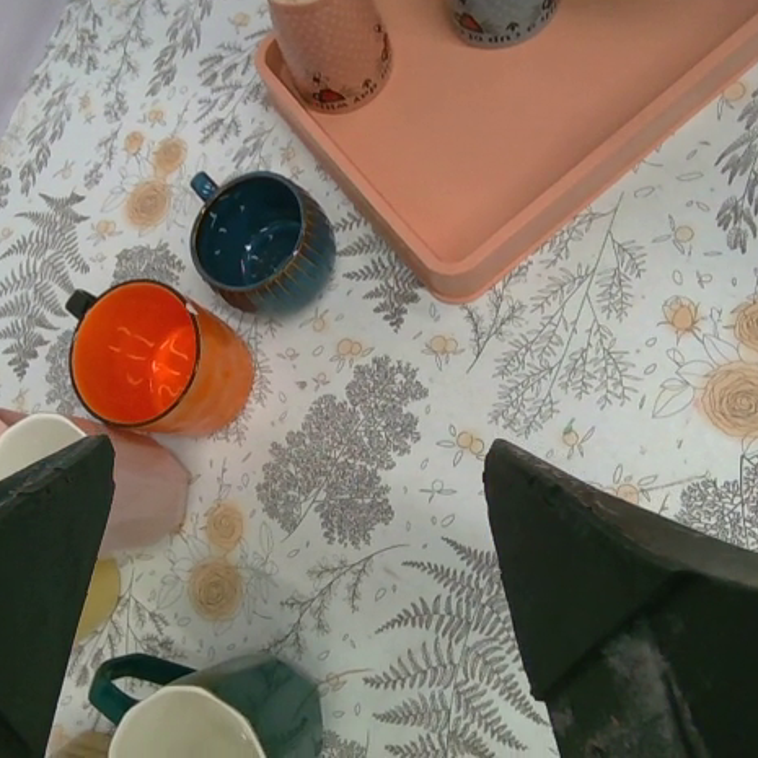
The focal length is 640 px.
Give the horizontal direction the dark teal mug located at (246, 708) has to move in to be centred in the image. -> right
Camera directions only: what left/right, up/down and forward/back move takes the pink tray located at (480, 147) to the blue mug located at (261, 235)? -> 13.8 cm left; 4.4 cm down; 4.8 cm forward
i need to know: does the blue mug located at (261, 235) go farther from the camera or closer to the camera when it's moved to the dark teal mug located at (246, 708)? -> closer
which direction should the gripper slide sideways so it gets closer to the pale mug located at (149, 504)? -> left
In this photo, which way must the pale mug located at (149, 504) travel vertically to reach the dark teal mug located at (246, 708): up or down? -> down
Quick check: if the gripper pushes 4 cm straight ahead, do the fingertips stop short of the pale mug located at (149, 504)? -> yes
